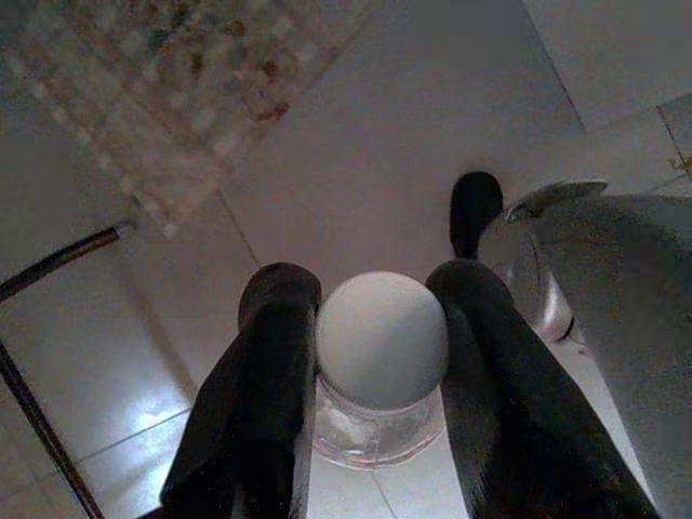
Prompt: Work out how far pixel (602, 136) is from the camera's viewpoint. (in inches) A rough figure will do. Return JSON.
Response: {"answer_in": 23}

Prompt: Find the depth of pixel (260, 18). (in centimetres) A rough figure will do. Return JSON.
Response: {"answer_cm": 62}

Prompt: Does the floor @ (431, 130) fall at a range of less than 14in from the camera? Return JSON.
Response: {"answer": false}

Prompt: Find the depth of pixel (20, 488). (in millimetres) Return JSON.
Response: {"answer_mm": 777}

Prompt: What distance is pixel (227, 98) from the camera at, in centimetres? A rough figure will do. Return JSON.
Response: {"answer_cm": 64}

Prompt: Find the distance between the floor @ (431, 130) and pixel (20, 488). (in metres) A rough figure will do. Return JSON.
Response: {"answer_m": 0.91}

